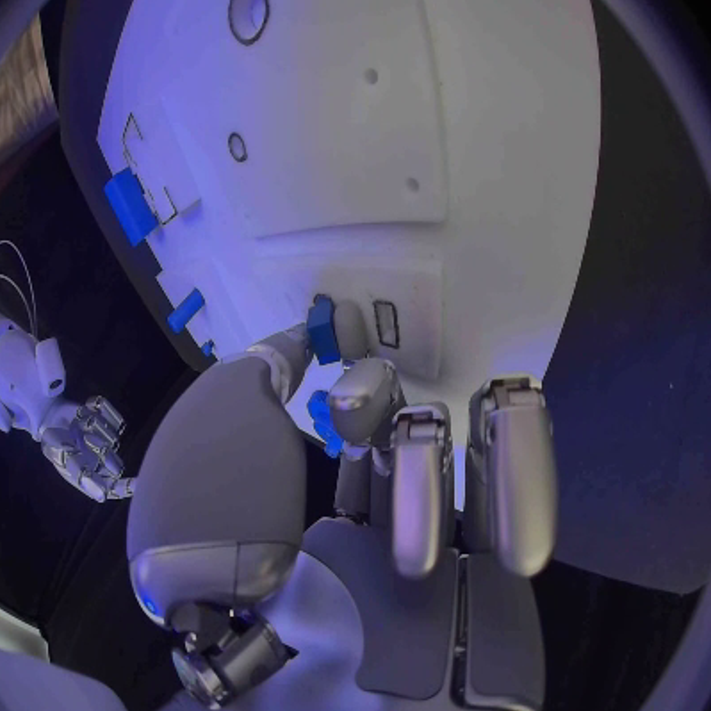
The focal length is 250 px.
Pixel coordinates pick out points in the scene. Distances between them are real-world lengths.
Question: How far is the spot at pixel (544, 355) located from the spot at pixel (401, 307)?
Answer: 6.7 centimeters

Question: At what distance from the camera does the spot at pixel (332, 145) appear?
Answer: 7.8 centimeters

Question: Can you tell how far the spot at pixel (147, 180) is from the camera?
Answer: 12.6 centimeters

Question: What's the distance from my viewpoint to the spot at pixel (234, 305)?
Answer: 19.7 centimeters

